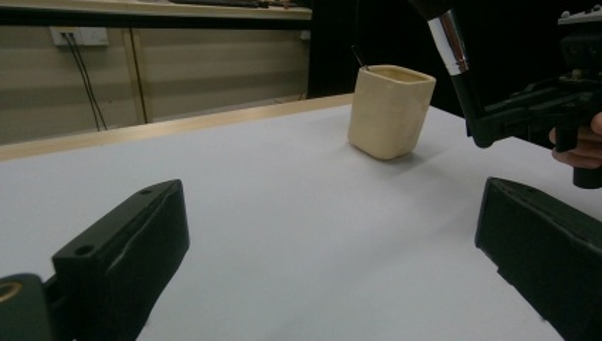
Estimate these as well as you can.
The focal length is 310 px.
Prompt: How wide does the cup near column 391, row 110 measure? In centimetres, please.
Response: Roughly 9.8 centimeters

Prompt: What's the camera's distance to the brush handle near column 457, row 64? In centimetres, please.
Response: Roughly 25.4 centimeters

